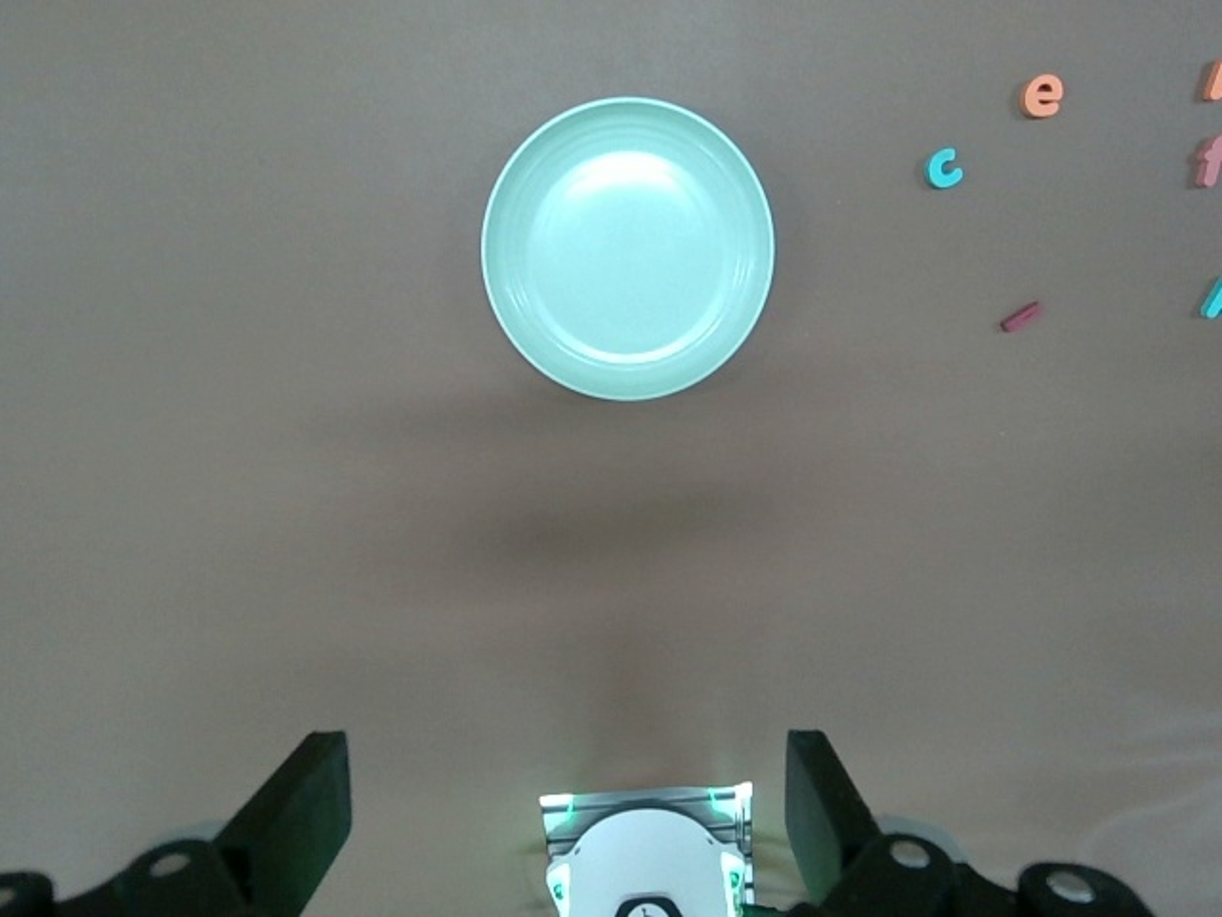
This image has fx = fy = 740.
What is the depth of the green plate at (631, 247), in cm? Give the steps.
True size ≈ 19.6 cm
Edges: (560, 383), (694, 114)
Size in pixels = √((694 - 560)² + (383 - 114)²) = 301 px
Depth = focal length · true size / size in pixels = 740 · 19.6 / 301 = 48.2 cm
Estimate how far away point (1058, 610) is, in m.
0.628
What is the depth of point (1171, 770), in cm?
68.7
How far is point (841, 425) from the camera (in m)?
0.569
